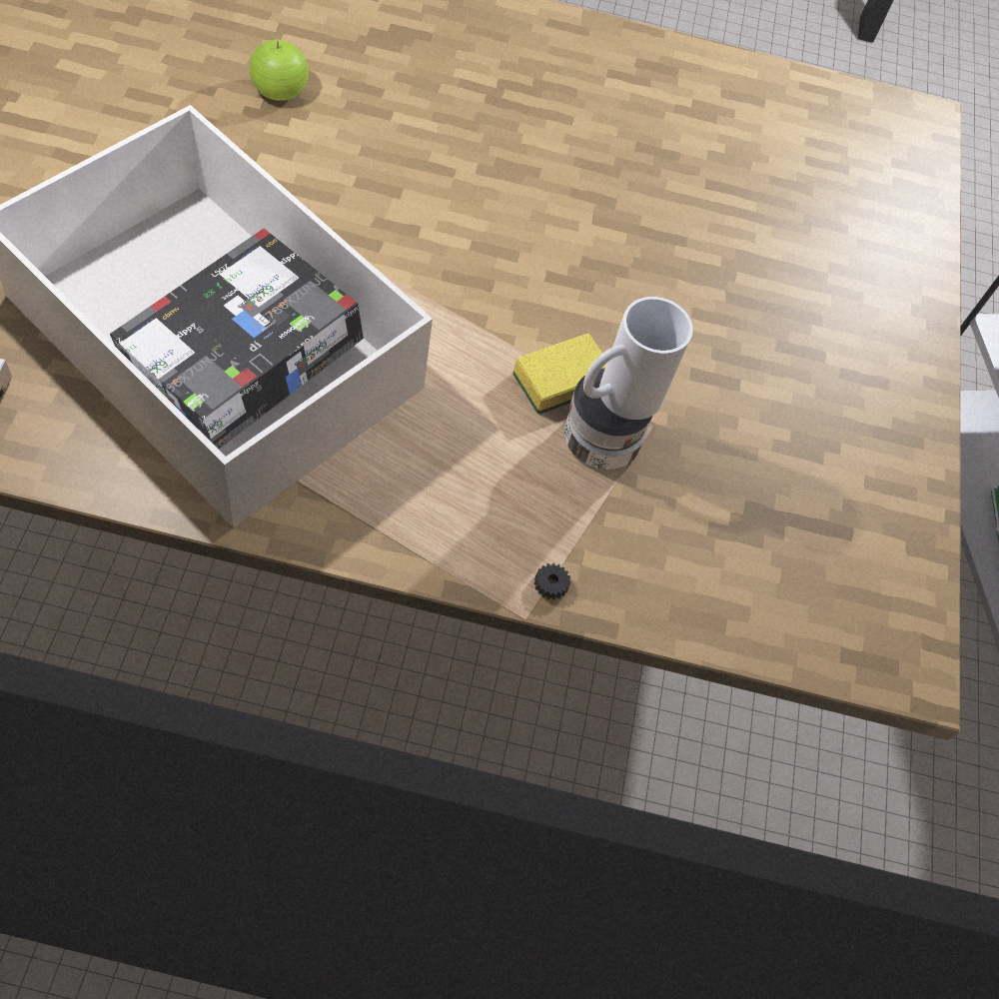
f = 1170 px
Based on this photo, what's the distance between the mug seen at column 639, row 366 and the gear seen at column 551, row 587? 233mm
please estimate depth for the sponge seen at column 555, row 372 1262mm
Could you estimate how far pixel column 255, row 360 is from the camera? 1144mm
